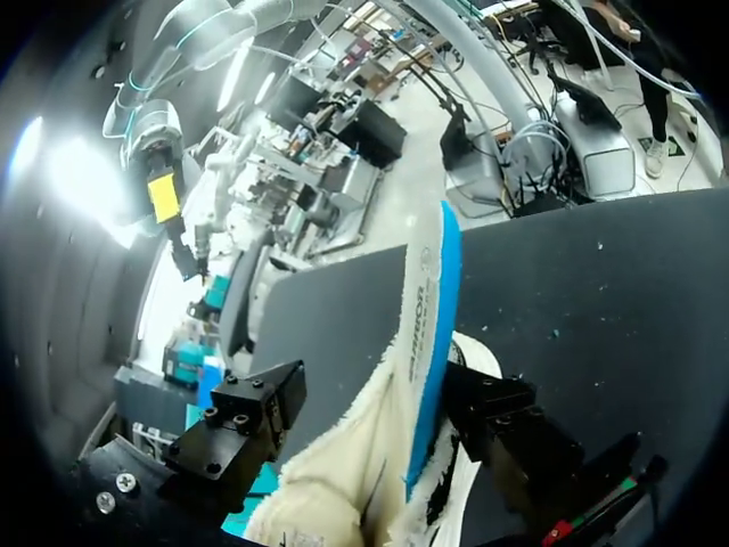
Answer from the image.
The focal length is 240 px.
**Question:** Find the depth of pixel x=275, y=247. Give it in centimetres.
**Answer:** ~123.9 cm.

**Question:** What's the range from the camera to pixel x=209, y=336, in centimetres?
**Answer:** ~377.9 cm.

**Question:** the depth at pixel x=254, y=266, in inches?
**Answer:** ~45.1 in.

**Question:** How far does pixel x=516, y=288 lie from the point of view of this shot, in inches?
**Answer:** ~5.9 in.

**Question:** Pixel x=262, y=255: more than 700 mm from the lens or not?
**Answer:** Yes.

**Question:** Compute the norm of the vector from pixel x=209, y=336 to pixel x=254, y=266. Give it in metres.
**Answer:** ~3.827 m.

